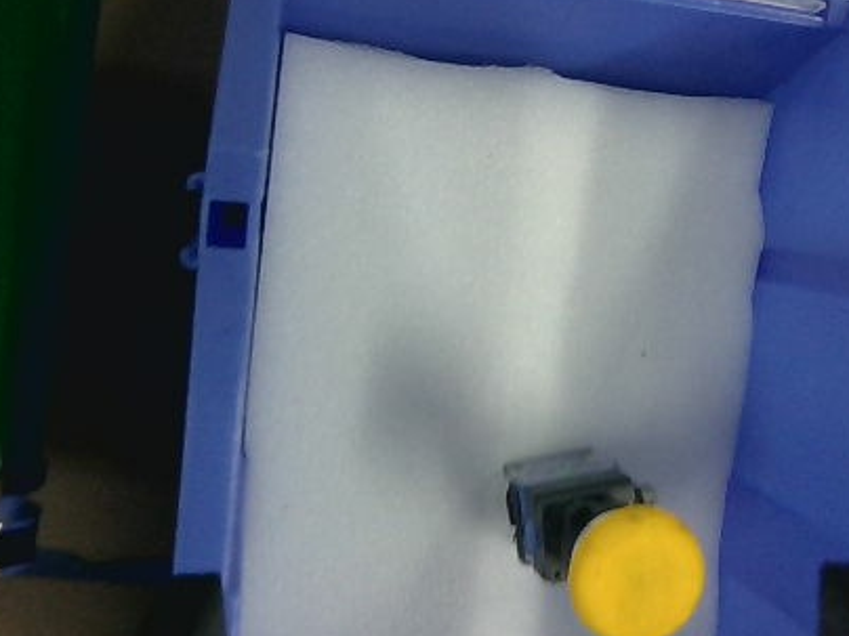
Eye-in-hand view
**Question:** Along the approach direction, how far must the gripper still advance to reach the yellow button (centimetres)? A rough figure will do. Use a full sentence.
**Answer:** The fingertips would come level with the yellow button after a forward move of 10 cm.

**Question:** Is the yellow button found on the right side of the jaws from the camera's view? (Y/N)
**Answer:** Y

